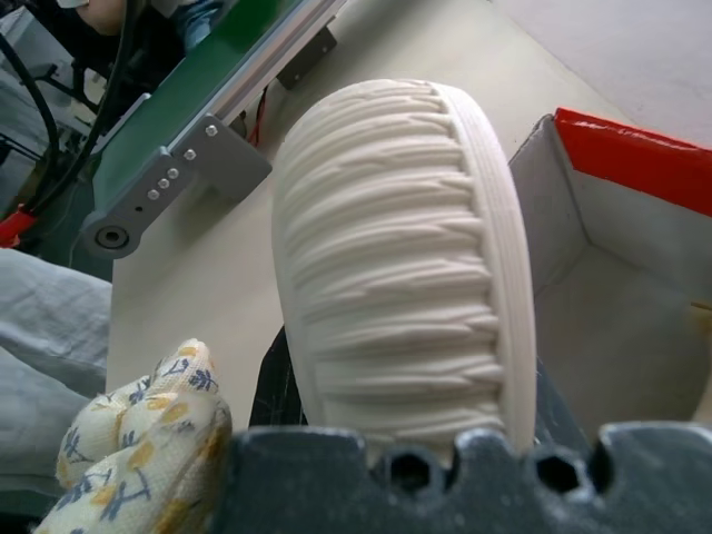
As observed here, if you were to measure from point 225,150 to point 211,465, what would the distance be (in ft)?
0.849

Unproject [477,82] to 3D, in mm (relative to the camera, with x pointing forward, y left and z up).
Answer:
(256, -72, 107)

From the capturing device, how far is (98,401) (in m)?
0.099

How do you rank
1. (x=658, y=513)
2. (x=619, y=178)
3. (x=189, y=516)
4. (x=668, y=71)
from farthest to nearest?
(x=668, y=71), (x=619, y=178), (x=189, y=516), (x=658, y=513)

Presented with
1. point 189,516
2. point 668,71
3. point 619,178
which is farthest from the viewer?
point 668,71

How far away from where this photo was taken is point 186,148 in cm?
28.9

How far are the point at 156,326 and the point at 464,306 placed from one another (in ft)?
0.984

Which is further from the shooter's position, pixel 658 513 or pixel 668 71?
pixel 668 71

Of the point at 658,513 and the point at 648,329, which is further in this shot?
the point at 648,329

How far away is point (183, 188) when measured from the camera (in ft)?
0.987

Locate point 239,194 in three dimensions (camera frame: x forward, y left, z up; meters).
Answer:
(0.322, 0.083, 0.052)

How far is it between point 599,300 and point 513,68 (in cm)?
14.6

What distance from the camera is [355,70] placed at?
0.329 metres

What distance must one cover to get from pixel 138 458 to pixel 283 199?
0.168 feet

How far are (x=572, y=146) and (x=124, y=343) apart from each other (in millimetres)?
327

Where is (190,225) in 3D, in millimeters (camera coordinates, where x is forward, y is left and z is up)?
(348, 129, 32)

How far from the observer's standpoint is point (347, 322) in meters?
0.072

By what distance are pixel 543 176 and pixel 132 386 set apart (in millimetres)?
132

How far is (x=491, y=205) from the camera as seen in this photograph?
0.066 meters

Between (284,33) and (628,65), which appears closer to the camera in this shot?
(628,65)

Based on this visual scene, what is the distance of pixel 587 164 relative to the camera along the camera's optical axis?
0.136 metres

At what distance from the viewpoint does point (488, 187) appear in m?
0.065

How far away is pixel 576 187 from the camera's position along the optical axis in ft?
0.502
